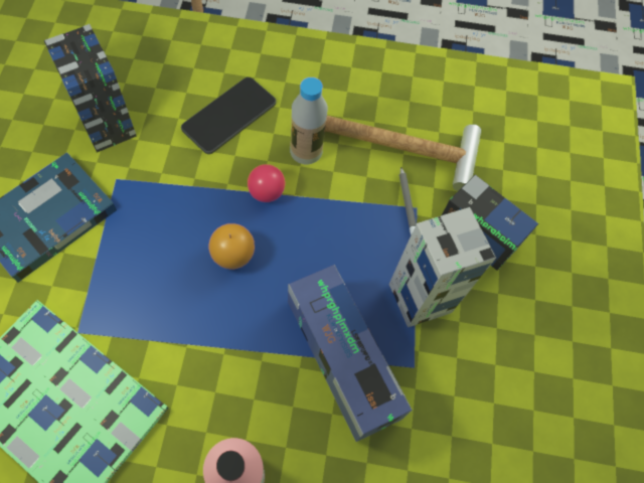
Operator: Is the distance from the camera to the box at [92, 87] greater than the distance to the hammer at [417, 145]? (yes/no)
Robot: no
Operator: Is the distance from the camera to point [606, 48] greater than the distance to the bottle at [308, 123]? (yes/no)
Robot: yes
Operator: Is the distance from the camera to point [196, 90] greater than the distance to the book at [41, 216]? (yes/no)
Robot: yes
Operator: Is the distance from the camera to point [368, 366] greater than the distance to point [490, 9]? (yes/no)
Robot: no
Operator: What distance separates point [14, 424] from the camera? I need it in centimeters.
Robot: 78.5 centimetres
Operator: Give me the depth of point [108, 406]. I need it in centimeters.
Robot: 80.3 centimetres
Operator: what is distance of point [362, 306] to the camera
I need it in centimeters.
Robot: 89.7 centimetres
